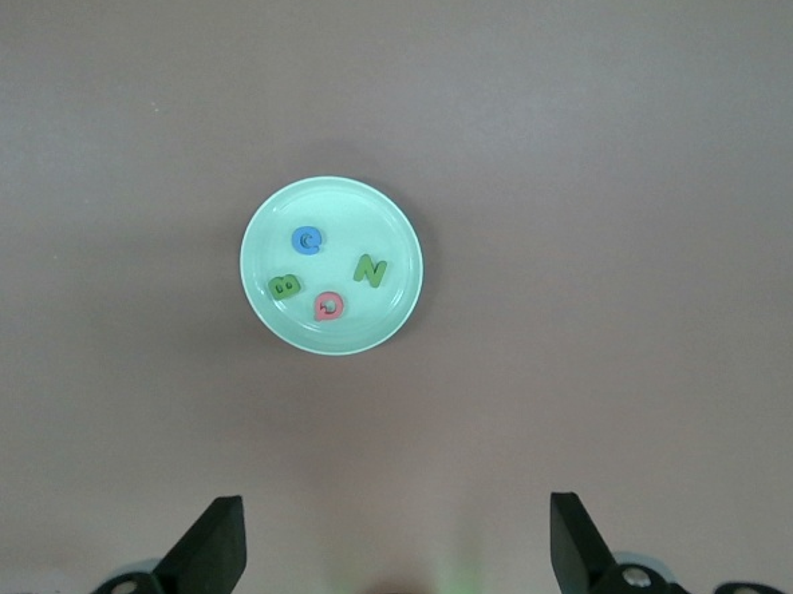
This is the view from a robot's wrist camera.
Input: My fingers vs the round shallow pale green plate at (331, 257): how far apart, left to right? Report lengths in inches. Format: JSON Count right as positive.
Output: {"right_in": -3.9}
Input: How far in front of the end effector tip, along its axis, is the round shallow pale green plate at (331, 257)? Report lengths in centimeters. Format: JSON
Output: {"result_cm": 43.3}
